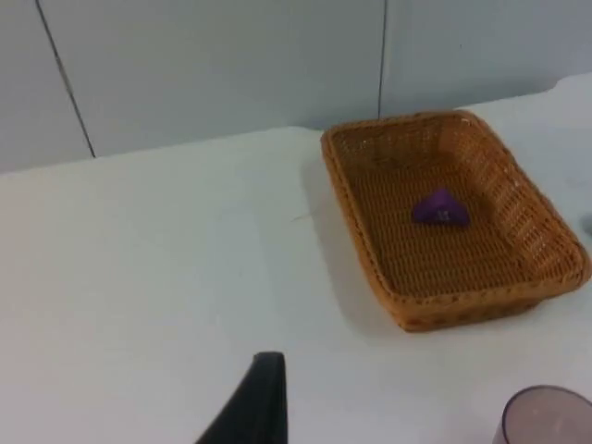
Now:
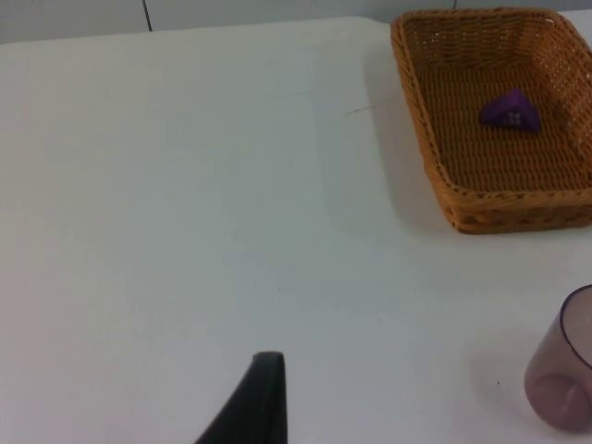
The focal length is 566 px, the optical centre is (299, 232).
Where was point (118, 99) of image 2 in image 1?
[64, 229]
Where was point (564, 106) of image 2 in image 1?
[488, 198]
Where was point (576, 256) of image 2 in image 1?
[517, 346]
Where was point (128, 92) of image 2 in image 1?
[73, 221]
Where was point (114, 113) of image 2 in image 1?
[60, 244]
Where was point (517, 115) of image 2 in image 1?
[446, 212]
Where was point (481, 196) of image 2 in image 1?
[419, 302]
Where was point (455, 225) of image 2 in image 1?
[401, 325]
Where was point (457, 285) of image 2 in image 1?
[409, 389]
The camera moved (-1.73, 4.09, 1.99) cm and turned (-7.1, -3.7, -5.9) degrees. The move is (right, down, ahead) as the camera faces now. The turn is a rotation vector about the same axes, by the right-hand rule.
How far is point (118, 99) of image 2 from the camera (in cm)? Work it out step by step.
In image 1: (64, 229)
Lens distortion: small
Corrected for the turn = (64, 229) rotated by (7.1, 3.7, 5.9) degrees = (109, 137)
Shift in y = 137 - 99 = 38 px
Pixels from centre = 137 - 232 = -95 px
Depth = (focal length × move down - pixels from centre × move ahead) / shift = (566 × 4.09 - (-95) × 1.99) / 38 = (2314.94 - (-189.05)) / 38 = 2503.99 / 38 = 65.9 cm
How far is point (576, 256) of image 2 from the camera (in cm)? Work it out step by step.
In image 1: (517, 346)
Lens distortion: small
Corrected for the turn = (517, 346) rotated by (7.1, 3.7, 5.9) degrees = (546, 300)
Shift in y = 300 - 256 = 44 px
Pixels from centre = 300 - 232 = 68 px
Depth = (focal length × move down - pixels from centre × move ahead) / shift = (566 × 4.09 - 68 × 1.99) / 44 = (2314.94 - 135.32) / 44 = 2179.62 / 44 = 49.5 cm
